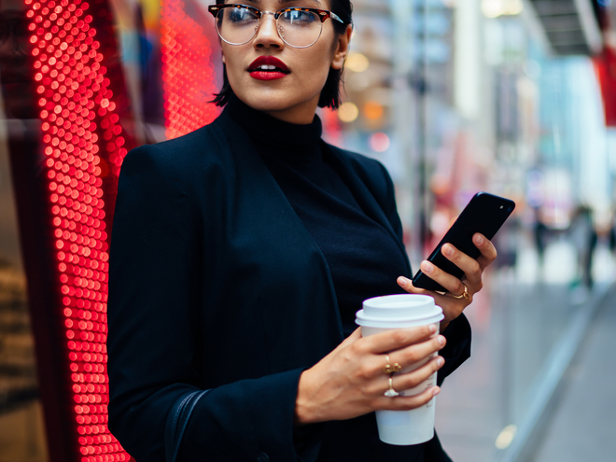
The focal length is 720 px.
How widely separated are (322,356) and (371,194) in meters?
0.47

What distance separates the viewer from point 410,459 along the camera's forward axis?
1.30 metres

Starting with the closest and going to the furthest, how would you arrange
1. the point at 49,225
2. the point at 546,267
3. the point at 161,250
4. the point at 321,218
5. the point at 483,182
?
the point at 161,250, the point at 321,218, the point at 49,225, the point at 483,182, the point at 546,267

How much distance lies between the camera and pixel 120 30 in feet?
5.75

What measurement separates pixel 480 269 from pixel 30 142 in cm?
92

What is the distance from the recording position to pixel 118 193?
109cm

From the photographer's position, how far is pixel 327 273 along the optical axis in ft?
3.65

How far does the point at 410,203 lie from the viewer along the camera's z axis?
146 inches

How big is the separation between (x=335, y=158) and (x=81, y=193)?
21.9 inches

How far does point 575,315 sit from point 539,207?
2.73m

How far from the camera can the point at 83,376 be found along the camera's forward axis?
1570 millimetres

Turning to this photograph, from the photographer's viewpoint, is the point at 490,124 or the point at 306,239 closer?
the point at 306,239

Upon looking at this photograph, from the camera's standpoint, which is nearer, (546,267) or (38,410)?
(38,410)

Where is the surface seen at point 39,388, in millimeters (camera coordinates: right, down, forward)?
(-557, 329, 1562)

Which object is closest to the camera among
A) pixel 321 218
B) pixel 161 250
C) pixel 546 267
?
pixel 161 250

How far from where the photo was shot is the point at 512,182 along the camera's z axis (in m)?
6.58

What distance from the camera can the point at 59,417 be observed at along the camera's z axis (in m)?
1.56

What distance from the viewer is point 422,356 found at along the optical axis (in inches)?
36.3

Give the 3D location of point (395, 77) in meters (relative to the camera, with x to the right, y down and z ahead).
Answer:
(0.44, -0.77, 3.63)

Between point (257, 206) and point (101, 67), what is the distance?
70 cm

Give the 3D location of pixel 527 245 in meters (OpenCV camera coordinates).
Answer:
(2.21, 0.15, 7.14)

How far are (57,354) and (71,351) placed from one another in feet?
0.09

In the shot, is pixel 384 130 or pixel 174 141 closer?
pixel 174 141
